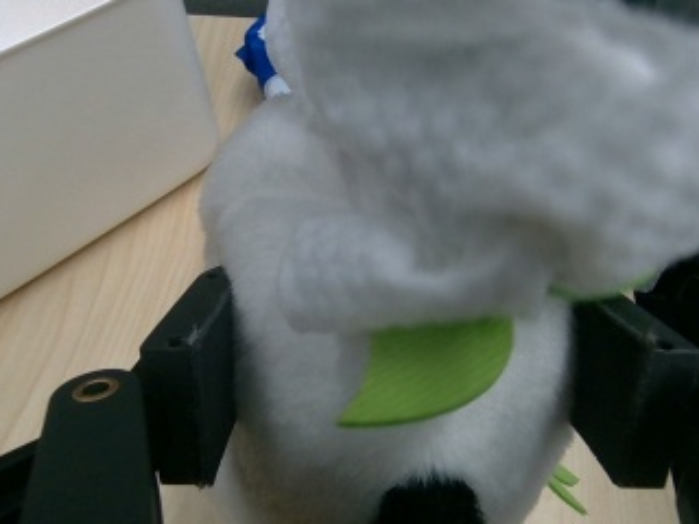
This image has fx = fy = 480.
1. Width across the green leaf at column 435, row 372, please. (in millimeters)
14 mm
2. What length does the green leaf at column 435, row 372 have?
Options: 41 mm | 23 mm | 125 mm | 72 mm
23 mm
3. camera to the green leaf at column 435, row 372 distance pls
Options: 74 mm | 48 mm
74 mm
